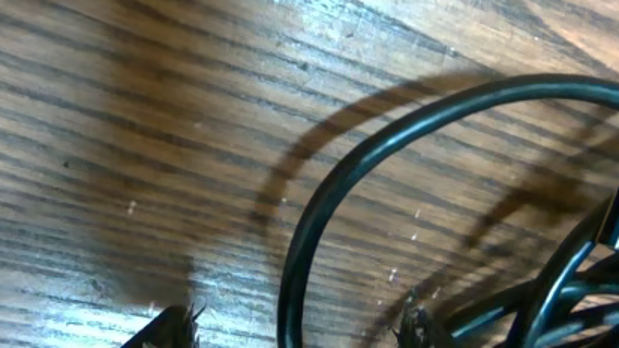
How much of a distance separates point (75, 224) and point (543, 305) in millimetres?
92

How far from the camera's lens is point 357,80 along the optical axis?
3.81 inches

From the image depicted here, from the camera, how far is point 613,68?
108 mm

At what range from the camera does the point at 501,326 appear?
122 mm

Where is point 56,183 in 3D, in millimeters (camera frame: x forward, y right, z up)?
(91, -48, -2)

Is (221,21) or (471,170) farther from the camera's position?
(471,170)

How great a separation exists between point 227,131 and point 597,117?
83mm

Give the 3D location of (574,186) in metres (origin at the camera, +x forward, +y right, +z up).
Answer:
(0.115, 0.063, -0.003)

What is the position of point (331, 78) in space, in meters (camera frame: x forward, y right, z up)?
(0.096, 0.004, 0.019)

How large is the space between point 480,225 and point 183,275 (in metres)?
0.067

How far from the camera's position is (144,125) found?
9.1 cm

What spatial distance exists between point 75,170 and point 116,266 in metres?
0.021

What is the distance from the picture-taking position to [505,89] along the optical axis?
98 millimetres

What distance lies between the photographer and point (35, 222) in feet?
0.302

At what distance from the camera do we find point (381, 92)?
0.323 ft

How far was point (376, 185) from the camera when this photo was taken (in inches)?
4.11

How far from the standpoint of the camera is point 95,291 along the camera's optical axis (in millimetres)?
99

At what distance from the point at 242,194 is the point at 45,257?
0.040m

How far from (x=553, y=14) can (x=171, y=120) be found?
0.081m
